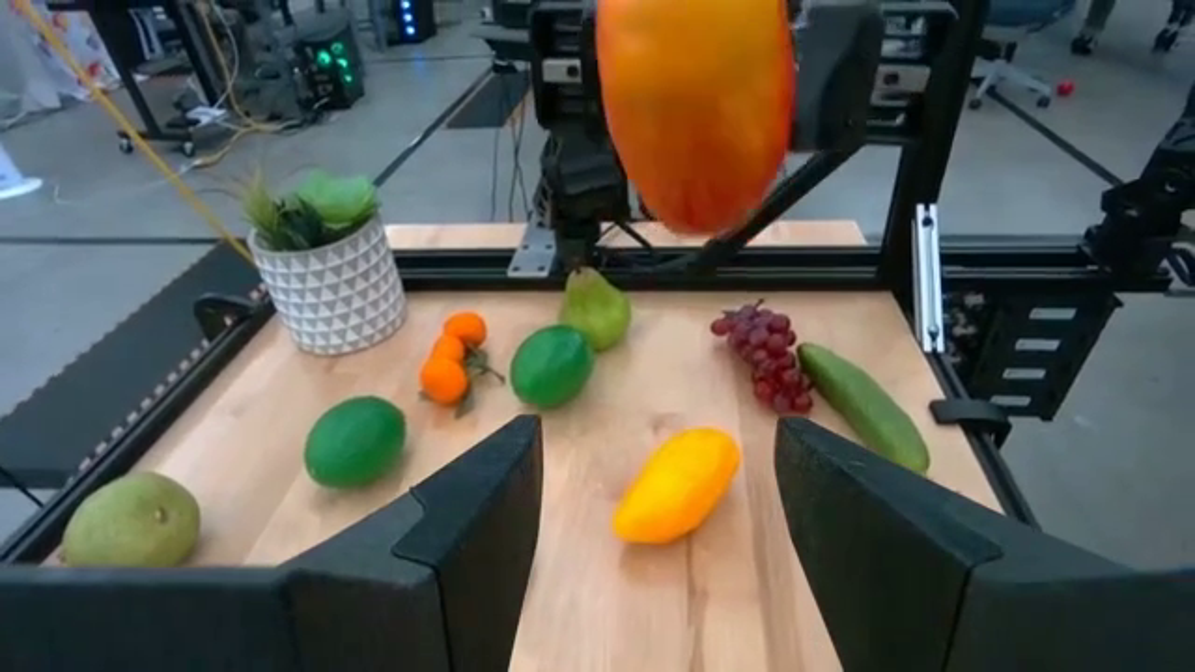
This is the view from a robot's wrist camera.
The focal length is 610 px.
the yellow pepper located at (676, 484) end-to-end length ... 104 mm
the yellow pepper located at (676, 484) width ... 60 mm
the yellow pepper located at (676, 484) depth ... 420 mm
